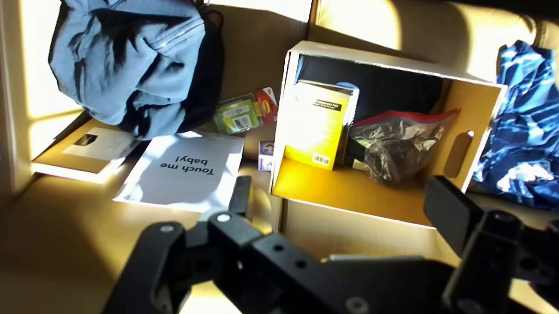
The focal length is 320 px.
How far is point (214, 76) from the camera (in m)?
0.784
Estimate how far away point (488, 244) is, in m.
0.096
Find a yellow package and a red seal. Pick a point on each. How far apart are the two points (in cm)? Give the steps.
Yellow package: pixel (314, 127), depth ~ 82.1 cm
Red seal: pixel (397, 144), depth ~ 82.2 cm
Gap in the image plane ~ 21.7 cm
Depth gap = 82.2 - 82.1 = 0.1 cm
Total distance = sqrt(gap in the image plane**2 + depth gap**2) = sqrt(21.7**2 + 0.1**2) = 21.7 cm
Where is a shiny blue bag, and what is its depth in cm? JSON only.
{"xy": [524, 131], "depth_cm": 84.6}
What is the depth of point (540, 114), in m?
0.855
